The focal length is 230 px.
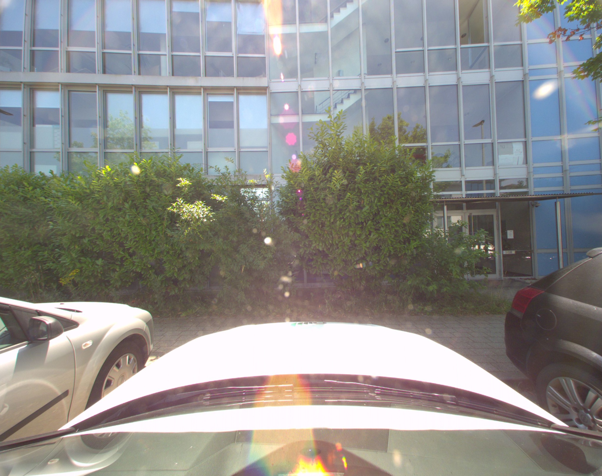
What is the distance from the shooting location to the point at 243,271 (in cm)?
404

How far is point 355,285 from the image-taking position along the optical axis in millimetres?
4758

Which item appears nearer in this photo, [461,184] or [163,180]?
[163,180]

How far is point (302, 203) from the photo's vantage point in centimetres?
456

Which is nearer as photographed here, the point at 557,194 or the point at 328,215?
the point at 328,215

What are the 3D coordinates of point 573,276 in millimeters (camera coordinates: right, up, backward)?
(1974, -292, -1657)

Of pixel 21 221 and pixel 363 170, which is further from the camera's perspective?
pixel 21 221

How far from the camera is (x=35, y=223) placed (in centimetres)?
468

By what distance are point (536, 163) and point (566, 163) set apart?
0.98 m

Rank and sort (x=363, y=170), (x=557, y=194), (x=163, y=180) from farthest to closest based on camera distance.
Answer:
1. (x=557, y=194)
2. (x=163, y=180)
3. (x=363, y=170)

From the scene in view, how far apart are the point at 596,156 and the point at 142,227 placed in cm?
1434

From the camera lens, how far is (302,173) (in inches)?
168

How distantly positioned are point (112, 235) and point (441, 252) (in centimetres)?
632

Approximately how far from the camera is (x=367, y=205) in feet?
13.7

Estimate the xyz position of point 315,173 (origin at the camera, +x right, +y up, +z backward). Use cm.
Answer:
(21, 121, -436)

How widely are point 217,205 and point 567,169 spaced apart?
39.4 feet

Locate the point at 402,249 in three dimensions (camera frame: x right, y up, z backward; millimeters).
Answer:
(1871, -238, -4327)

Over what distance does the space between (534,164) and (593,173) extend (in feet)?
6.49

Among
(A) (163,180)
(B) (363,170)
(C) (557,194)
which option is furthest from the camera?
(C) (557,194)

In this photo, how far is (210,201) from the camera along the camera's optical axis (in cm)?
479

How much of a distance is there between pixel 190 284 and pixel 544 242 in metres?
11.8

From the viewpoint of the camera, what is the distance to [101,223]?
4173mm

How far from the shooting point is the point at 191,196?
4489mm
